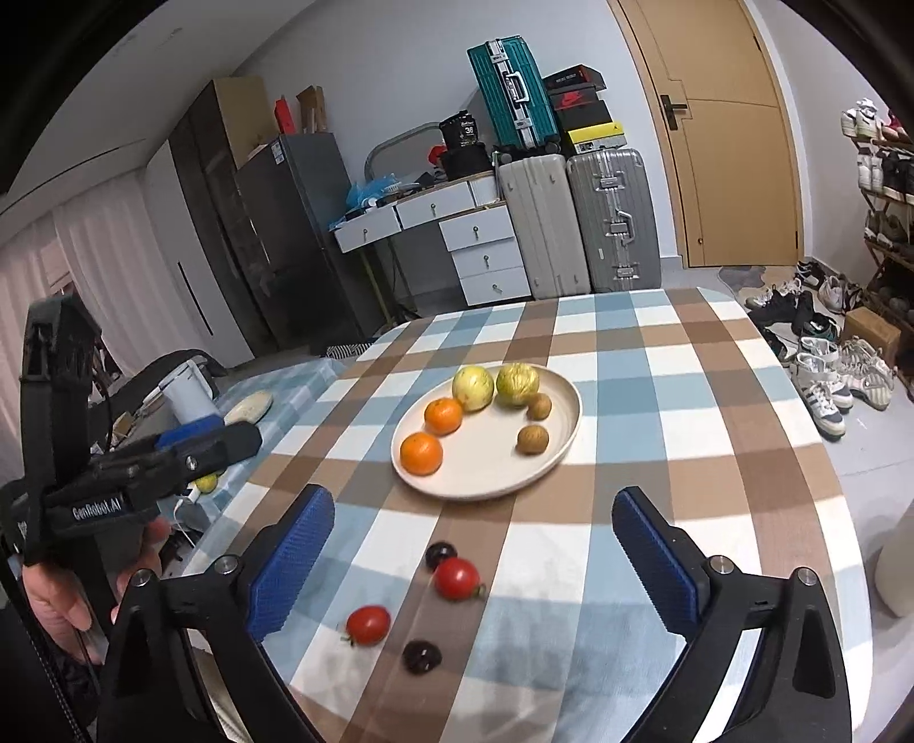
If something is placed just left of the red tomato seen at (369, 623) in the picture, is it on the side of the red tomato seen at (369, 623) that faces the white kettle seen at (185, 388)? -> yes
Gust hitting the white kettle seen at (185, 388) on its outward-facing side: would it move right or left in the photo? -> right
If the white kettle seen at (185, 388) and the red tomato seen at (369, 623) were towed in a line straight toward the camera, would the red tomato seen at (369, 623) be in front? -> yes
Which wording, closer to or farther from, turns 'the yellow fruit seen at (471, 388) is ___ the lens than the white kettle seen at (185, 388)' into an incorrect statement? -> farther from
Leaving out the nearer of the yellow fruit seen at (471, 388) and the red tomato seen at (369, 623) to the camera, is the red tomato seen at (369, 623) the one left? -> no
